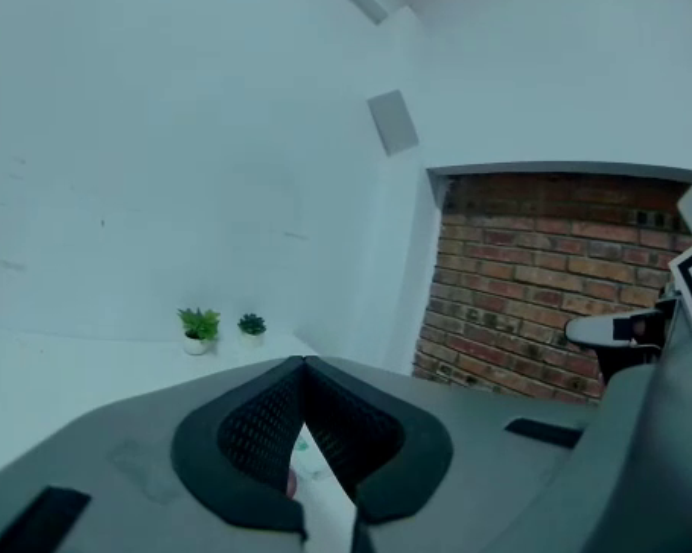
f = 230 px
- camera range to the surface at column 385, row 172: 82.7 centimetres
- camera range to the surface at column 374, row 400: 7.8 centimetres
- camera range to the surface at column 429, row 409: 7.4 centimetres
